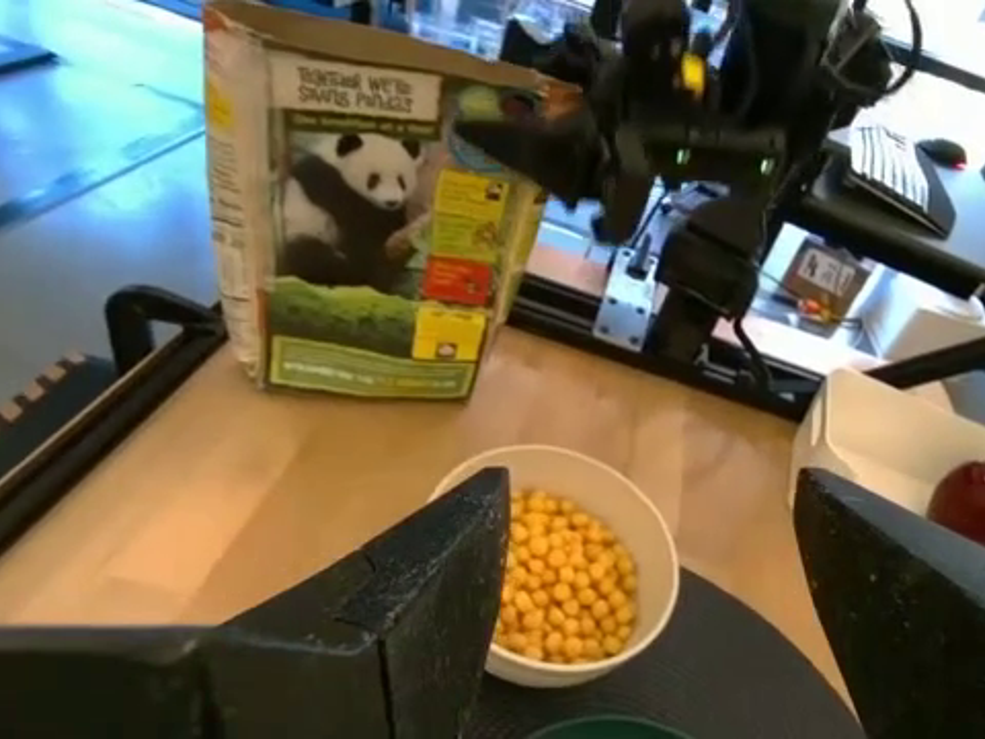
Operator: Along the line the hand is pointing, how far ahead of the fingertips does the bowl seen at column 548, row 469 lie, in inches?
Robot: 11.7 in ahead.
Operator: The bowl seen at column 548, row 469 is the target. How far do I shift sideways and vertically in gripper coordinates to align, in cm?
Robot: You'd move 3.8 cm left and 15.3 cm down.
